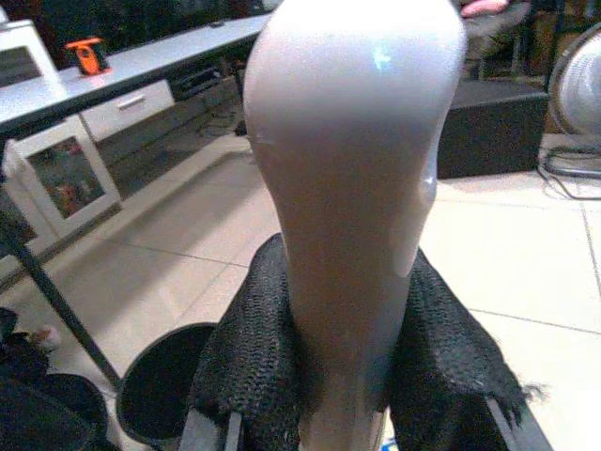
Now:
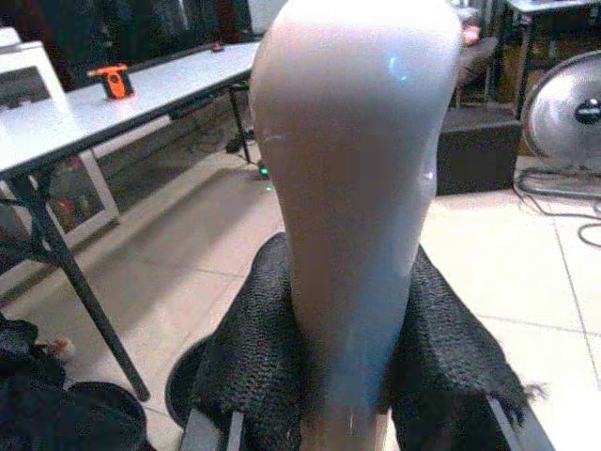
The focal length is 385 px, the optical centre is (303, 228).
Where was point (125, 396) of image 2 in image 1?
[92, 391]
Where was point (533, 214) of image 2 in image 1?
[559, 198]
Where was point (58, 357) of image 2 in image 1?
[42, 345]
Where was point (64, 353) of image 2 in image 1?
[48, 342]
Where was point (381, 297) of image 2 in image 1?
on the gripper
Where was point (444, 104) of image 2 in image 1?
on the gripper
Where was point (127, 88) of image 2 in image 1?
[100, 63]
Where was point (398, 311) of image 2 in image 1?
on the gripper
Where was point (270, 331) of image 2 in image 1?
on the gripper
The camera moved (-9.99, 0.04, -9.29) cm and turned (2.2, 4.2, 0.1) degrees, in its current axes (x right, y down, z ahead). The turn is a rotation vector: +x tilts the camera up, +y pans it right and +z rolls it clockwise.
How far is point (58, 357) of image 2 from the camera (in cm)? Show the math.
Same point in image 1: (42, 345)
Lens distortion: small
With the camera's turn undone = (42, 345) rotated by (-2.2, -4.2, -0.1) degrees = (-5, 369)
Shift in x = -5 − 58 = -63 px
Pixels from centre = -5 − 303 = -308 px
Depth = (focal length × move right − pixels from centre × move ahead) / shift = (385 × (-9.99) − (-308) × (-9.29)) / (-63) = (-3846.15 − 2861.32) / (-63) = -6707.47 / (-63) = 106.5 cm
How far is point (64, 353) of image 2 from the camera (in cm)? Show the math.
Same point in image 1: (48, 342)
Lens distortion: small
With the camera's turn undone = (48, 342) rotated by (-2.2, -4.2, -0.1) degrees = (2, 365)
Shift in x = 2 − 64 = -62 px
Pixels from centre = 2 − 303 = -301 px
Depth = (focal length × move right − pixels from centre × move ahead) / shift = (385 × (-9.99) − (-301) × (-9.29)) / (-62) = (-3846.15 − 2796.29) / (-62) = -6642.44 / (-62) = 107.1 cm
